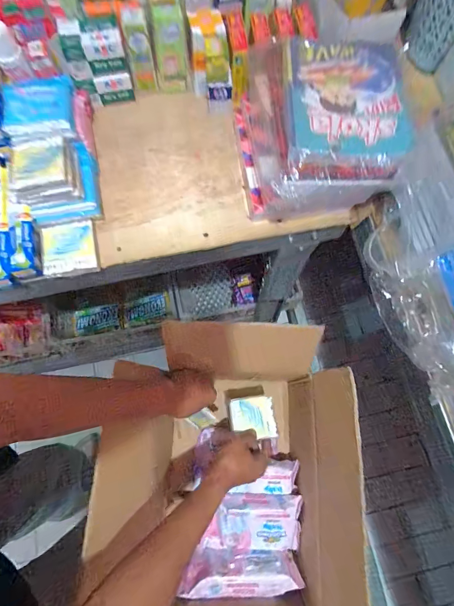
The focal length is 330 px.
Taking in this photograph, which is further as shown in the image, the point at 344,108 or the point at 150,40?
the point at 150,40

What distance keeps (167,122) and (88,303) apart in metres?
0.728

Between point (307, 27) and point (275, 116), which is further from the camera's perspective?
point (307, 27)

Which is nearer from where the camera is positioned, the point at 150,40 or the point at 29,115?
the point at 29,115

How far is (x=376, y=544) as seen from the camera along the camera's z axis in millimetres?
1091

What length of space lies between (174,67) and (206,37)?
0.256 feet

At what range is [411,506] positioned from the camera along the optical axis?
110.7 cm

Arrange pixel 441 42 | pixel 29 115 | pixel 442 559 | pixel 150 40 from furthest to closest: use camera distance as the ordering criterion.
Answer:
pixel 442 559, pixel 441 42, pixel 150 40, pixel 29 115

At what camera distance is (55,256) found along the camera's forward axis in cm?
48.5

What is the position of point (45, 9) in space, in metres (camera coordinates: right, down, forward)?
(-0.268, -0.434, 0.490)

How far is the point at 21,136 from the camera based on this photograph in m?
0.468

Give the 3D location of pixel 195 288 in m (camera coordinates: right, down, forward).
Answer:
(-0.114, -0.052, 1.204)

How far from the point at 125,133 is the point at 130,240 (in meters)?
0.207

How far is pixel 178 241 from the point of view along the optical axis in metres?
0.519

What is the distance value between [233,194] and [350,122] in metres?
0.196

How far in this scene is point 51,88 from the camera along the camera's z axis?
0.491 metres

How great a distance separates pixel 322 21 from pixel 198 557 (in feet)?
3.288

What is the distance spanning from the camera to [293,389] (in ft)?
2.500

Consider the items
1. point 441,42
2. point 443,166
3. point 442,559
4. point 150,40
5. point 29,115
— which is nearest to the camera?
point 443,166

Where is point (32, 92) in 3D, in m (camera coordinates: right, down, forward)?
(-0.281, -0.304, 0.479)

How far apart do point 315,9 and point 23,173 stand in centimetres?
57.4

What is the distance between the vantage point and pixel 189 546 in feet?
1.252

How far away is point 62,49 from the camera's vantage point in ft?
1.642
